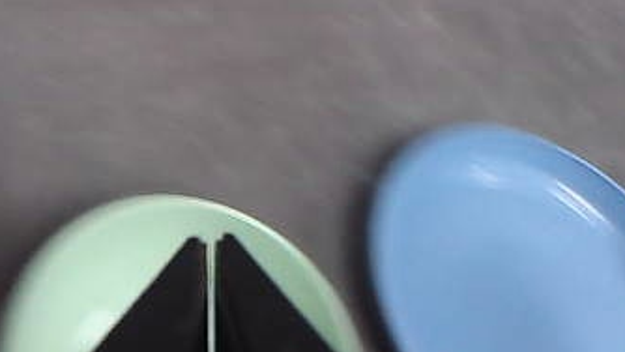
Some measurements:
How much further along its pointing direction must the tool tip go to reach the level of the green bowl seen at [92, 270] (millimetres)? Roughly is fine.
186 millimeters
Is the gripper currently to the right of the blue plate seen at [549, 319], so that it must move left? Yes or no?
No
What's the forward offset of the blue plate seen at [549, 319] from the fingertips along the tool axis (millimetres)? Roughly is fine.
256 millimeters
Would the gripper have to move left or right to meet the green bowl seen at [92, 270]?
Left
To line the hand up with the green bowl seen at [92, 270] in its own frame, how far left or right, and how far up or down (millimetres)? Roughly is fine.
Left 49 millimeters, down 130 millimeters
